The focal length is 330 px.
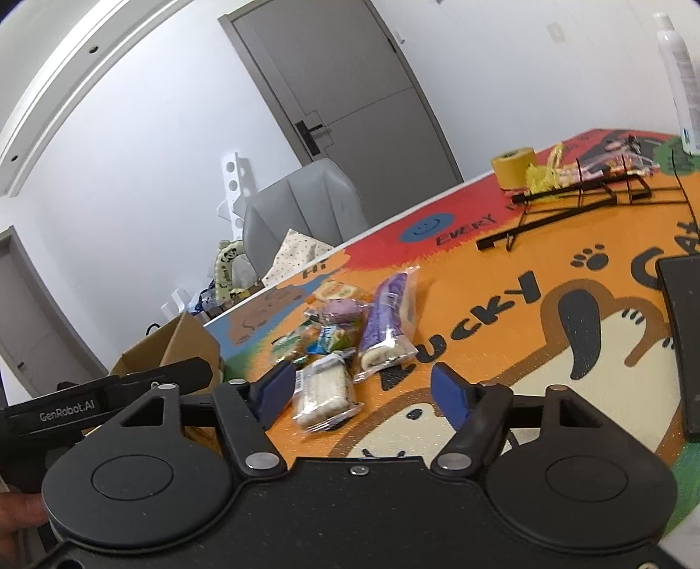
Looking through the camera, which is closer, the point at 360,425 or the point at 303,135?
the point at 360,425

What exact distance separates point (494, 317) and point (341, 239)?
91.0cm

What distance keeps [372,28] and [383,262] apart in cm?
185.2

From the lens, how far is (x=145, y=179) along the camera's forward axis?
1763 mm

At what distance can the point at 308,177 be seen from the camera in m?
1.108

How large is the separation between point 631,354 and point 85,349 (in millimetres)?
3158

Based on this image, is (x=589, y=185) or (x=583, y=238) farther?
(x=589, y=185)

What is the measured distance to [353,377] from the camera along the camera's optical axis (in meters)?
0.283

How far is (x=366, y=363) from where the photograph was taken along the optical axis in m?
0.278

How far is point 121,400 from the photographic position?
0.392ft

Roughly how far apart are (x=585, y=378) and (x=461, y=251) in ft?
0.802

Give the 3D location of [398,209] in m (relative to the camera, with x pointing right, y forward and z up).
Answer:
(0.255, 2.025, 0.503)

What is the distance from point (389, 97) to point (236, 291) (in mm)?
1461

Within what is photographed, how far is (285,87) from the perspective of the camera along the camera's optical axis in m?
1.643

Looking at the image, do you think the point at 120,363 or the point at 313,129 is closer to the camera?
the point at 120,363

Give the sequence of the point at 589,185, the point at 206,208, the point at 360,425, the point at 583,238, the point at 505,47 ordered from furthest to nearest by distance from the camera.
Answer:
the point at 206,208 > the point at 505,47 > the point at 589,185 > the point at 583,238 > the point at 360,425

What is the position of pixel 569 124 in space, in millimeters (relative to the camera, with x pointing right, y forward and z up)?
(607, 712, 473)

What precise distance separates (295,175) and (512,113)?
846 millimetres

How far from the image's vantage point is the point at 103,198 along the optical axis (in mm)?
1760

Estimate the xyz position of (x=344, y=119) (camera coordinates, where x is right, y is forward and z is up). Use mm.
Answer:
(-81, 1764, 1006)

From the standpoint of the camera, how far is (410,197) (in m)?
1.996

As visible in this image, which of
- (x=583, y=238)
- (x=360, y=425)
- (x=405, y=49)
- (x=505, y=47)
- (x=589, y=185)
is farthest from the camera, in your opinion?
(x=405, y=49)

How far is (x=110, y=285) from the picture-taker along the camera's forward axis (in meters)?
2.036
